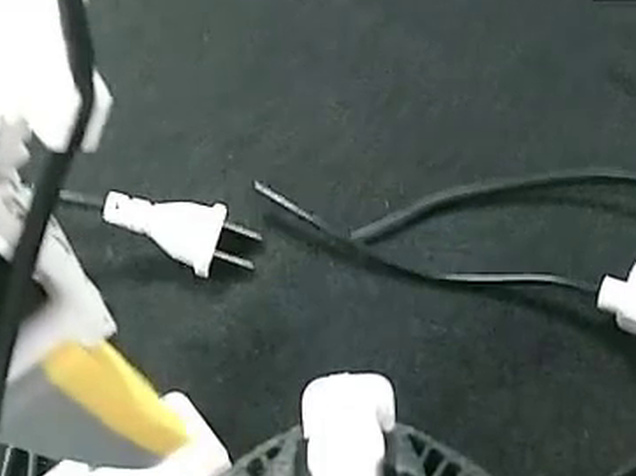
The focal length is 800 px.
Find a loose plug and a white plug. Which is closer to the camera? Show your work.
Loose plug: pixel (174, 227), depth ≈ 26.9 cm
White plug: pixel (345, 429), depth ≈ 13.0 cm
Depths: 13.0 < 26.9
Answer: white plug
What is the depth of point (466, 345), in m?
0.27
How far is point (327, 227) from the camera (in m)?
0.28
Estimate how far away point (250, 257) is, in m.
0.28
